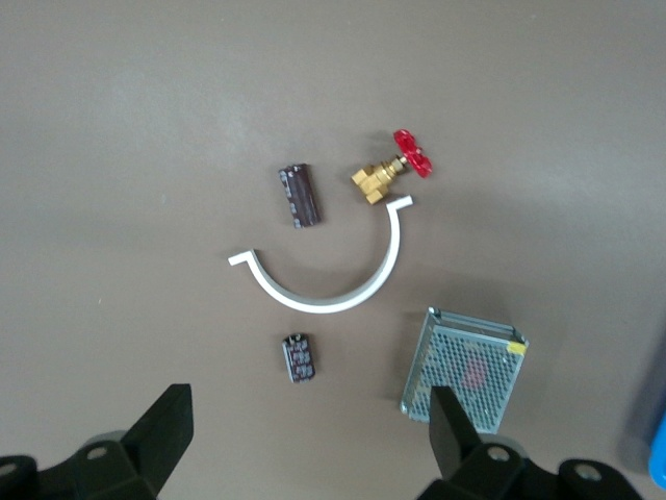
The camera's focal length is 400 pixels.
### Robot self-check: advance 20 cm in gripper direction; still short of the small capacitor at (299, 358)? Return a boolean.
True

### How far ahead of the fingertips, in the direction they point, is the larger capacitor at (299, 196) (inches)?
9.6 in.

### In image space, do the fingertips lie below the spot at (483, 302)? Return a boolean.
True.

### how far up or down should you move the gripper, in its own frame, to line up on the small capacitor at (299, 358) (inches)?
Down by 3.0 in.

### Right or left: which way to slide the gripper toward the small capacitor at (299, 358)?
Left.

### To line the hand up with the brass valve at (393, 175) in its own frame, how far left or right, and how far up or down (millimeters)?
Right by 66 mm, up by 119 mm.

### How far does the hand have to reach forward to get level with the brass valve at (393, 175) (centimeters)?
24.2 cm.

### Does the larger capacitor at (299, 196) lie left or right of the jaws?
Left.

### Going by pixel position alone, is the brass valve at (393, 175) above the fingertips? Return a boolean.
True.

